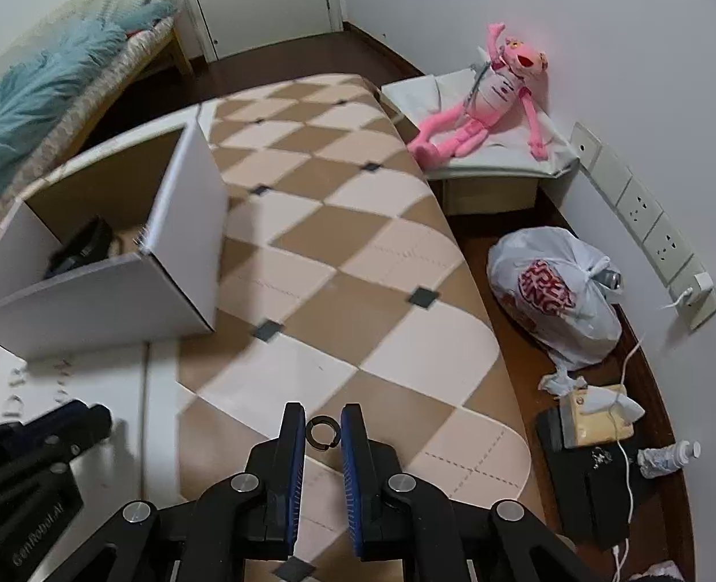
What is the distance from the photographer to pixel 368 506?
6.7cm

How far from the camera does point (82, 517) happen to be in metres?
0.12

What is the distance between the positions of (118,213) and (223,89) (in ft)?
5.44

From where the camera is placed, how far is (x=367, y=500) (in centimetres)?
6.8

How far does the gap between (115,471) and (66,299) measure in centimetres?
9.6

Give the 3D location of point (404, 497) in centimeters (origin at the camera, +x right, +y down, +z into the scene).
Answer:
(1.1, 4.5, 6.8)

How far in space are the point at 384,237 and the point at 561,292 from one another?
41.3 cm

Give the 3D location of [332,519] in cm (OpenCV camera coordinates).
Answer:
(-0.9, 9.6, 12.6)

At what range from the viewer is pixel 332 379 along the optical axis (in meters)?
0.16

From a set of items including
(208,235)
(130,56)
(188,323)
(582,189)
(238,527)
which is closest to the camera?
(238,527)

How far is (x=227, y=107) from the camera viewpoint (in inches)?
13.82

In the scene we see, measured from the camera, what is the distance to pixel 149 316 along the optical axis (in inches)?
6.29

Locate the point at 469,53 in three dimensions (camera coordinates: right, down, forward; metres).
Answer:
(0.341, -0.697, 0.824)

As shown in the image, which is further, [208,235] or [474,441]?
[208,235]

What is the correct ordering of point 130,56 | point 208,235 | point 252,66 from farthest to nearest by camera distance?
point 252,66 → point 130,56 → point 208,235

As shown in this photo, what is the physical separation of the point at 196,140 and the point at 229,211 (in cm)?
6.5

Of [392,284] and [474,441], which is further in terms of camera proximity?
[392,284]

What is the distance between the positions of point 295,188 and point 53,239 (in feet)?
0.73

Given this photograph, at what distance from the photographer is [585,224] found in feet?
2.09

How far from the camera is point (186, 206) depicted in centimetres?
16.4

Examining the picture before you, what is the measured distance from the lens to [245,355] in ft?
0.57

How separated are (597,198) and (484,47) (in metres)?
0.51
